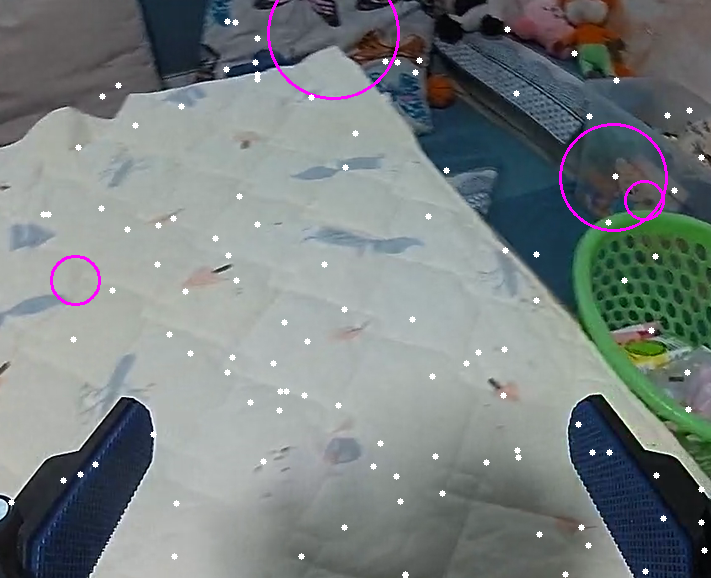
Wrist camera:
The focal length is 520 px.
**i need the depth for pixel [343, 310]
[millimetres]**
354

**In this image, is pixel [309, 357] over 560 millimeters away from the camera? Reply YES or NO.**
NO

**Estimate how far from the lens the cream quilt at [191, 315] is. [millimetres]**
342

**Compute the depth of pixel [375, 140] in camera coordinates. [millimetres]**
512

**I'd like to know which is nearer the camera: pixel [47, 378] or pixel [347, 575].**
pixel [347, 575]

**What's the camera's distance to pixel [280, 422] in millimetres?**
290

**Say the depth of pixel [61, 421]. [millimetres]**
275

